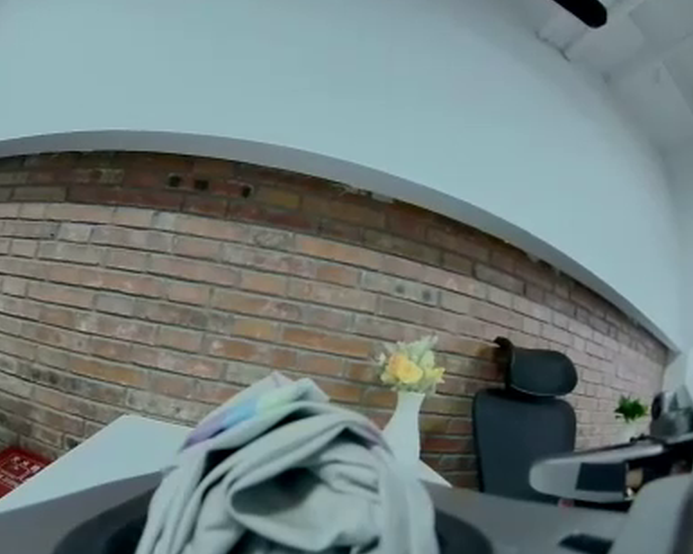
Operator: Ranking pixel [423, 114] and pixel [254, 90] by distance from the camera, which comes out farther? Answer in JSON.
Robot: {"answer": "pixel [423, 114]"}
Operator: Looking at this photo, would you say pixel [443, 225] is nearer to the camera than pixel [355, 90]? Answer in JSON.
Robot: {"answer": false}
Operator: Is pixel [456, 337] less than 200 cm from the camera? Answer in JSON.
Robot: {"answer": true}
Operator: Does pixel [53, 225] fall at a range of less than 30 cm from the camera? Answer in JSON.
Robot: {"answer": false}
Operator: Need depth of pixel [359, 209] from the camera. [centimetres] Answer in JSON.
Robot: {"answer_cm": 77.8}
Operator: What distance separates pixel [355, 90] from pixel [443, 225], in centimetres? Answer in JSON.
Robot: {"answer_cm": 45.0}
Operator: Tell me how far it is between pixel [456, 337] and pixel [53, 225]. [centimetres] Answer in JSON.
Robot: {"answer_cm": 122.3}
